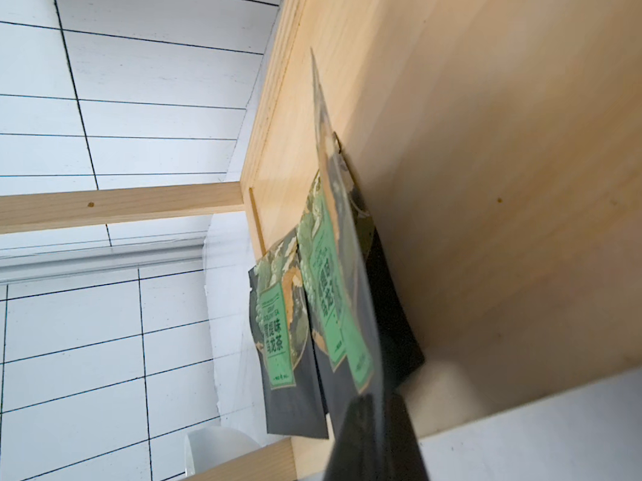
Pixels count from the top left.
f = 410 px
By how much, and which way, is the green label at x=271, y=305 off to the side of the gripper in mm? Reply in plain English.
=> Relative to the jaws, the side-to-side position of the green label at x=271, y=305 is 62mm to the left.
What's the remaining forward stroke to the green label at x=271, y=305 in mm? Reply in plain English.
=> The remaining forward travel before the fingers are even with the green label at x=271, y=305 is 119mm.
